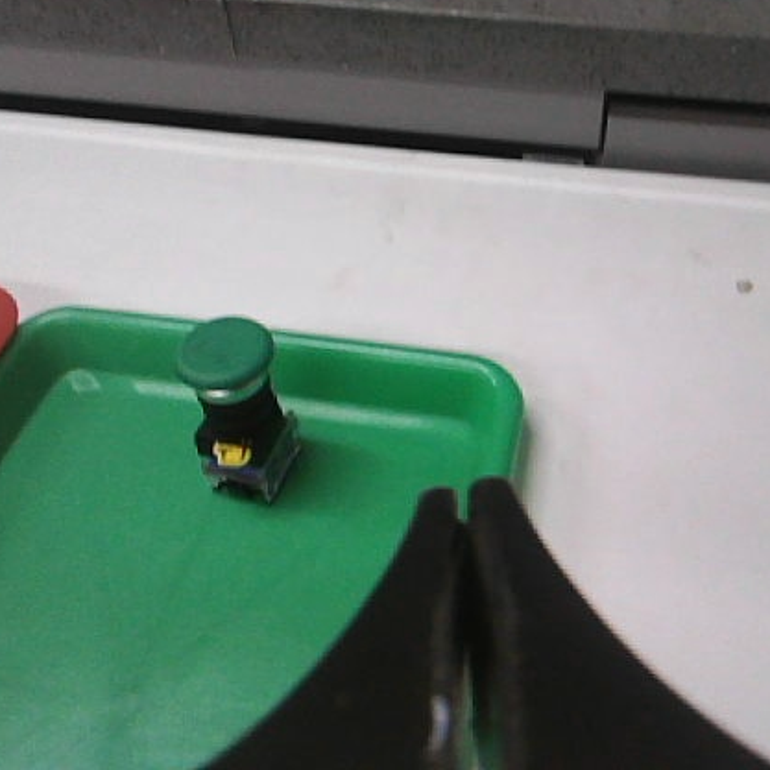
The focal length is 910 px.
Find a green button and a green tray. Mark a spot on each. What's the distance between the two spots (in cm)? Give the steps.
Green button: at (228, 353), depth ≈ 35.4 cm
Green tray: at (84, 608), depth ≈ 36.1 cm
Offset in the image plane ≈ 11.6 cm
Depth offset = 36.1 - 35.4 = 0.7 cm
Total distance = √(offset in the image plane² + depth offset²) = √(11.6² + 0.7²) = 11.6 cm
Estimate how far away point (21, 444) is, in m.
0.421
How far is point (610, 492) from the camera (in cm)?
39.7
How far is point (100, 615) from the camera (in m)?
0.359
